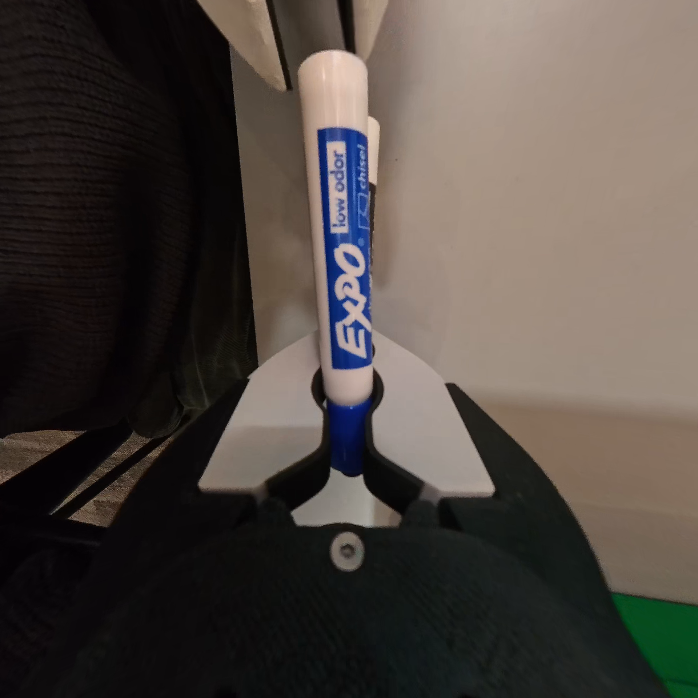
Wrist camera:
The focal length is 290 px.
- need distance point 661,433 to point 430,604
1. 9.8 cm 2. 21.9 cm 3. 14.6 cm
- 2
- need distance point 139,472 to point 623,334
1. 267.0 cm 2. 152.0 cm
- 2
- need distance point 426,629 to point 228,126
1. 24.2 cm 2. 39.6 cm 3. 14.9 cm 4. 64.6 cm
- 1
- Give me the range from the camera to point 139,472.
1. 1097.3 cm 2. 522.8 cm 3. 118.7 cm 4. 249.1 cm
- 3
- Which is the more distant of point 426,629 and point 228,126?
1. point 228,126 2. point 426,629
- 1
- Find which of point 661,433 and point 430,604 lies farther from the camera.
1. point 661,433 2. point 430,604
- 1
- I need to know if point 85,412 is closer than 50 cm to the camera.
1. No 2. Yes
- 2
